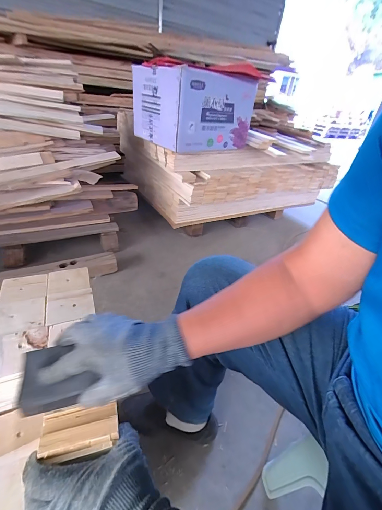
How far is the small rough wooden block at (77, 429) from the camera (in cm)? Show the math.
Edge pixels: (39, 439), (118, 431)
Real size: about 10.4 cm
Apparent size = sqrt((118 - 39)^2 + (439 - 431)^2) = 79 px
Focal length: about 250 px
Depth = focal length * real size / apparent size = 250 * 10.4 / 79 = 32.9 cm
